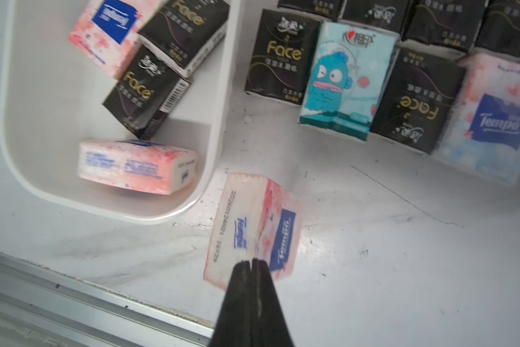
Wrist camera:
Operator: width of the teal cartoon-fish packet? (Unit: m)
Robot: 0.053 m.
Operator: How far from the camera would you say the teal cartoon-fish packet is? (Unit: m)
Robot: 0.172 m.
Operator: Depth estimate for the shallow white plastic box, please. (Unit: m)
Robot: 0.175 m.
